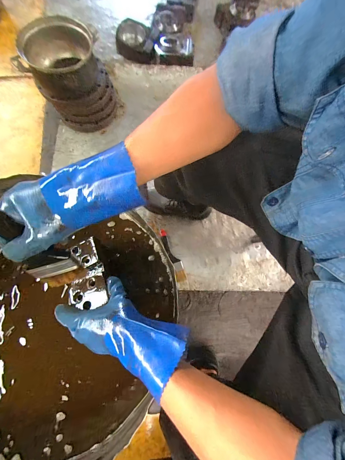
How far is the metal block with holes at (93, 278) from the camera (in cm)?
40.9
